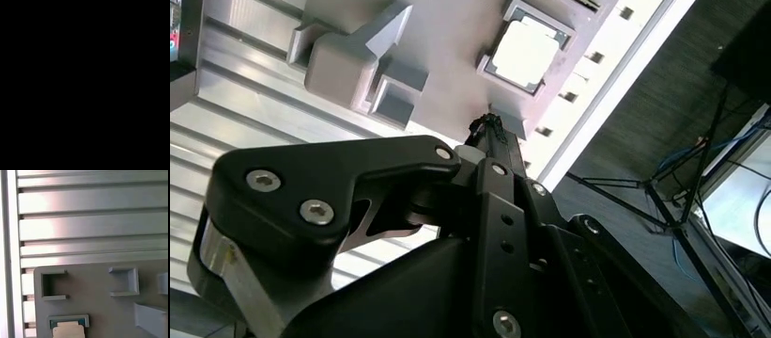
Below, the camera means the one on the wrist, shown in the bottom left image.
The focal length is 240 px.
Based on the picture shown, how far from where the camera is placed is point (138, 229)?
35.1 cm

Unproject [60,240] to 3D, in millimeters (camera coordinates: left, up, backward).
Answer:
(34, 19, -350)

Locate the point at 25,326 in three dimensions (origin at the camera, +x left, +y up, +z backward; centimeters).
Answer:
(8.5, -10.6, -33.4)

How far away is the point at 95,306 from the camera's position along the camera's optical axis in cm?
32.9

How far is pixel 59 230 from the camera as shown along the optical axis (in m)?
0.351

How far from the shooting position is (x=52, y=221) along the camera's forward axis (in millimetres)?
353

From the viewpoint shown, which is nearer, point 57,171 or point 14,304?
point 14,304

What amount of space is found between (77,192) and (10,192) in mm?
100

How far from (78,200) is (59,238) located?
0.205 feet

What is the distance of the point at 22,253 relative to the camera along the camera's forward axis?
0.346 m

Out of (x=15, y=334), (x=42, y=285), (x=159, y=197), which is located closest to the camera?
(x=42, y=285)

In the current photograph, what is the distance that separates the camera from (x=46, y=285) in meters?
0.313

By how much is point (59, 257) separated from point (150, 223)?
0.142 meters

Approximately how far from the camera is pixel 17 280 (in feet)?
1.116

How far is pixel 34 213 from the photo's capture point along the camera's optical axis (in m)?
0.355

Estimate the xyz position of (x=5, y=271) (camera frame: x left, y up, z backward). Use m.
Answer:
(0.114, -0.026, -0.342)

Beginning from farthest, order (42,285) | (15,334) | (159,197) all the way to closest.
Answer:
(159,197) → (15,334) → (42,285)

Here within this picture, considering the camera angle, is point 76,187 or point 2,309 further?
point 76,187

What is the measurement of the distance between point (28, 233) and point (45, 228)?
0.086ft

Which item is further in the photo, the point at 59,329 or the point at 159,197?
the point at 159,197

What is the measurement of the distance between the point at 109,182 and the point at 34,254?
0.154 metres

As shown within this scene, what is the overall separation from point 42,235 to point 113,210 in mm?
112

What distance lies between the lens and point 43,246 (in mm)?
349
